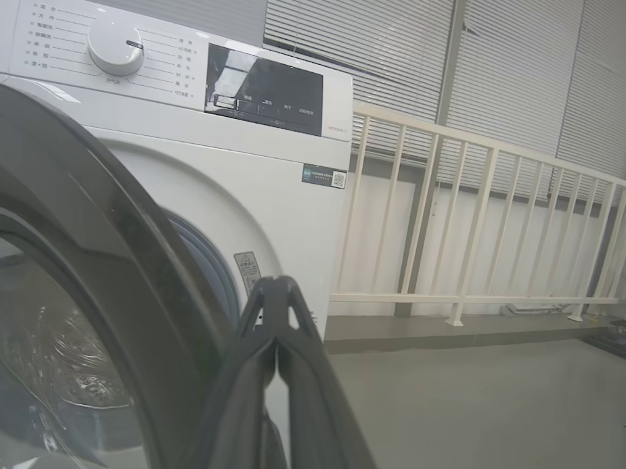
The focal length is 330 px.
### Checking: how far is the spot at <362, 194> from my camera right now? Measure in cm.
About 144.7 centimetres

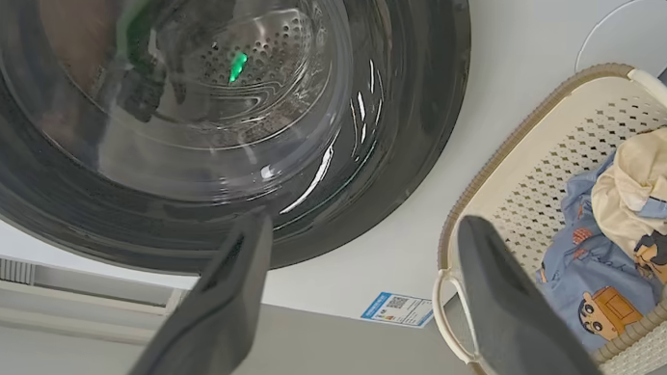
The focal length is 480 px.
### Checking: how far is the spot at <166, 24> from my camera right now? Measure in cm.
About 42.0 centimetres

